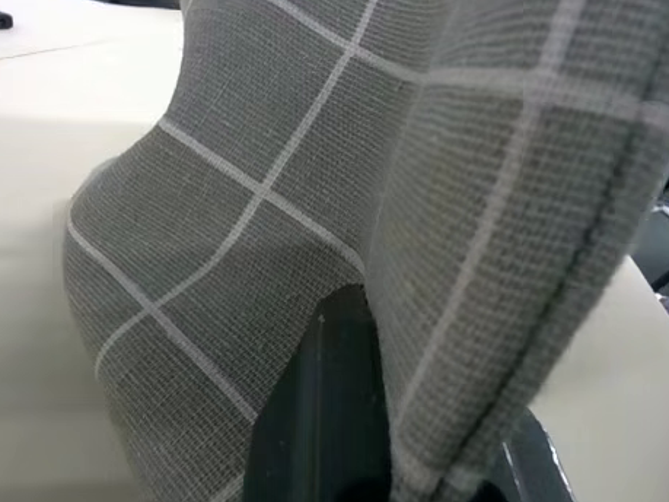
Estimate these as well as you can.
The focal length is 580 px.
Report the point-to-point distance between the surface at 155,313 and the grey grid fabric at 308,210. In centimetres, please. 3.5
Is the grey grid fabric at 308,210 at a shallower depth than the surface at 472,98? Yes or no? no
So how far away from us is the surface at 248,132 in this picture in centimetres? 11.8
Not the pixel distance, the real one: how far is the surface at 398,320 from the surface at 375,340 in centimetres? 0.6
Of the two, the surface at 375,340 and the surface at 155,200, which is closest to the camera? surface at 375,340
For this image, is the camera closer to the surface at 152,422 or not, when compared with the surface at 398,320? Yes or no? no
